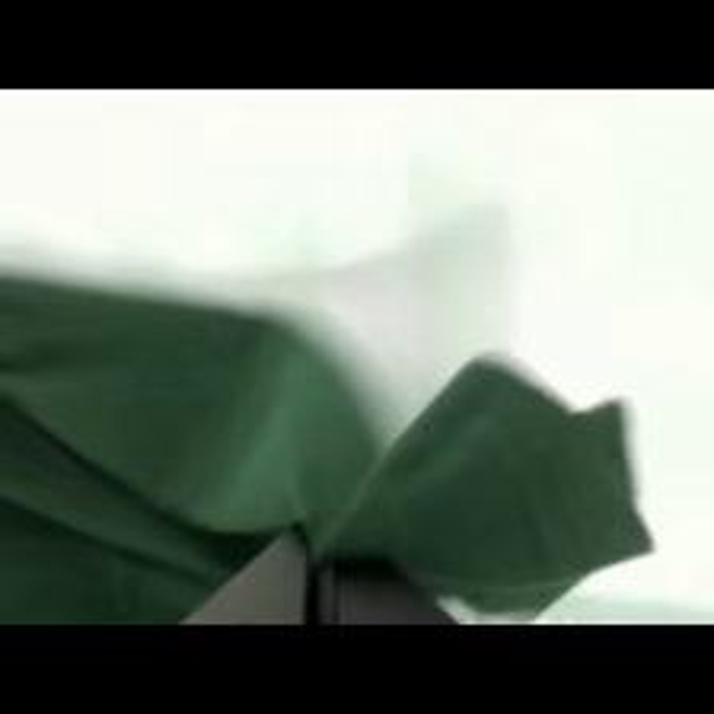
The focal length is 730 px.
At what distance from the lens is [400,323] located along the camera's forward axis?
1.064ft

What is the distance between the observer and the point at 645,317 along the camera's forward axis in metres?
0.280

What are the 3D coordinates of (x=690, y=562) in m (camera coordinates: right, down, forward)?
(0.150, 0.066, 0.290)

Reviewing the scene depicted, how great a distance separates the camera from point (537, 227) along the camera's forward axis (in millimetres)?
289

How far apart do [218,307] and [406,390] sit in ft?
0.337

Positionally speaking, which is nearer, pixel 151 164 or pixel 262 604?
pixel 262 604

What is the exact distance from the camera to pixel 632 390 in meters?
0.288

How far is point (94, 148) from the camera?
376 millimetres

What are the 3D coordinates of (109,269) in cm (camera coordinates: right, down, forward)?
(-10.7, -6.8, 39.0)

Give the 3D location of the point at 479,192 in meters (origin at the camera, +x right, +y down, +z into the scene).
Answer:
(0.069, -0.083, 0.296)

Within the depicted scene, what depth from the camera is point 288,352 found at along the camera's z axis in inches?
13.69

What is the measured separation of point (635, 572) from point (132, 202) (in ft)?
0.958

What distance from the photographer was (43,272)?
1.343ft

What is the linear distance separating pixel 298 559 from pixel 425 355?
17.7 cm

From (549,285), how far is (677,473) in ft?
0.291

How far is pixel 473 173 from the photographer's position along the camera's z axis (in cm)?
29.5

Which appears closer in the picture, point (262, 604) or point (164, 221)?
point (262, 604)

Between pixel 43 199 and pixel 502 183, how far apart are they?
0.818 feet

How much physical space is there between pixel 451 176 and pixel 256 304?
10.9 cm

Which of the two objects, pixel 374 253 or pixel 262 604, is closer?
pixel 262 604

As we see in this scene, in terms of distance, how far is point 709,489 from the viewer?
0.282 metres
